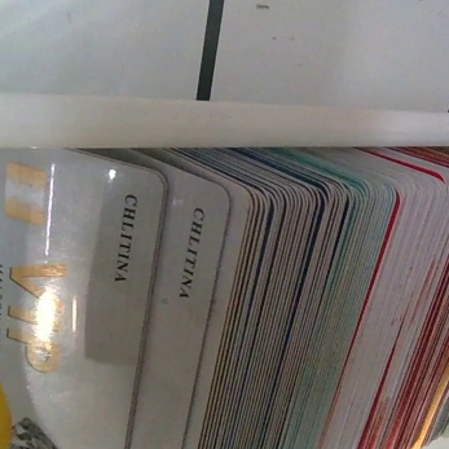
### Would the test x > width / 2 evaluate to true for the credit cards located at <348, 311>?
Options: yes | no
yes

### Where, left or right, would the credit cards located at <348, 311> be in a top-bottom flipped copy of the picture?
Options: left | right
right

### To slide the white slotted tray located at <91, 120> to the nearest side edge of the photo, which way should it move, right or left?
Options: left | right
left

